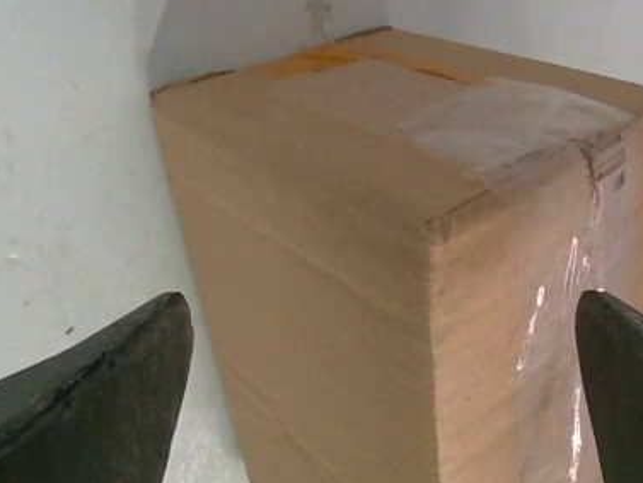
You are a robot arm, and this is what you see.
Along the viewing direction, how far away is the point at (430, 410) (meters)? 0.157 meters.
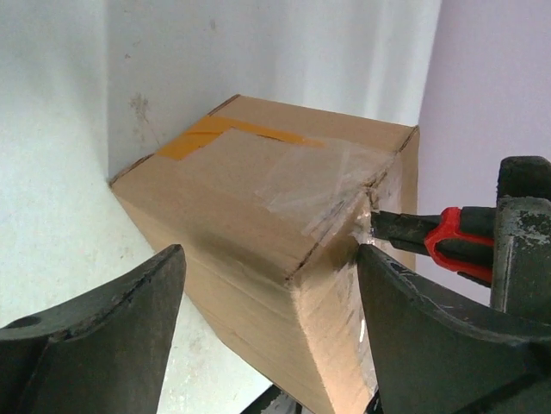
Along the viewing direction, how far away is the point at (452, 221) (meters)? 0.130 meters.
